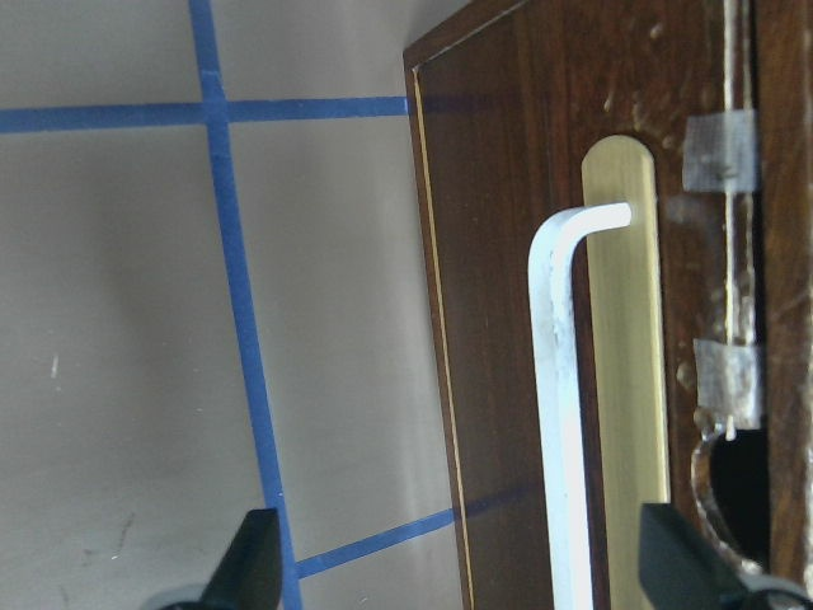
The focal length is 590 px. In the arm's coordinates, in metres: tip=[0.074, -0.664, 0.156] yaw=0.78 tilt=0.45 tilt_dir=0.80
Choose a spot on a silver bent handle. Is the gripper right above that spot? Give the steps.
Silver bent handle: at (557, 238)
Where the gripper would land: (300, 390)
Error right in the picture ~ 0.040 m
Error up in the picture ~ 0.076 m
Picture right, in the arm's axes = (cos(yaw), sin(yaw)) = (cos(0.78), sin(0.78)) = (0.711, 0.703)
Picture up, in the arm's axes = (-sin(yaw), cos(yaw)) = (-0.703, 0.711)
Move = error right * picture right + error up * picture up = 0.040 * (0.711, 0.703) + 0.076 * (-0.703, 0.711) = (-0.025, 0.082) m
Goal = tip + move = (0.074, -0.664) + (-0.025, 0.082) = (0.049, -0.582) m
Distance to move = sqrt((-0.025)**2 + 0.082**2) = 0.086 m
Lined up (within 0.02 m)? 0.086 >= 0.02, so no
